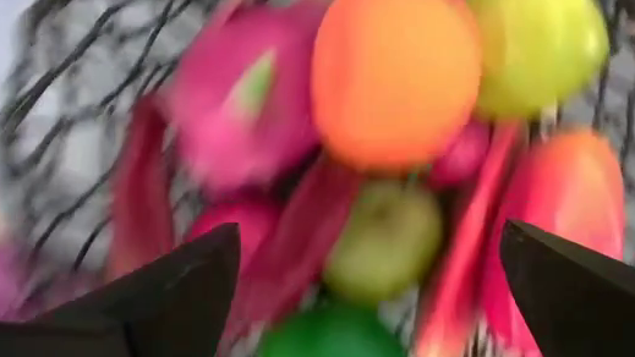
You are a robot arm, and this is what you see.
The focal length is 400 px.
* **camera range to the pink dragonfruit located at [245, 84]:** 0.192 m
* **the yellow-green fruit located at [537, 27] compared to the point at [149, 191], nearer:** The yellow-green fruit located at [537, 27]
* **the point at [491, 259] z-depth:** 0.200 m
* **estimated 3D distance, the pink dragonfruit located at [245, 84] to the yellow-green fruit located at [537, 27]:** 0.130 m
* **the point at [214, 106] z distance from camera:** 0.195 m
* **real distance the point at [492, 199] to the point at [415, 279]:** 0.060 m
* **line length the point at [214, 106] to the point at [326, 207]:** 0.074 m
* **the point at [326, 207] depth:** 0.200 m
